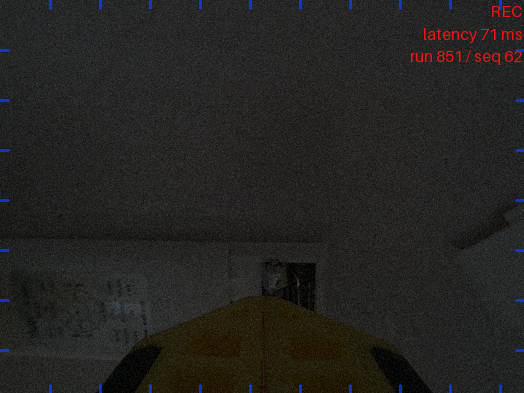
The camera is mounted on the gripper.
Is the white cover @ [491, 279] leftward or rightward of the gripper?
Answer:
right
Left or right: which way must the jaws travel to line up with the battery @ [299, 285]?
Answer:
right
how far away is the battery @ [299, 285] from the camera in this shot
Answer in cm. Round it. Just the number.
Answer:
12
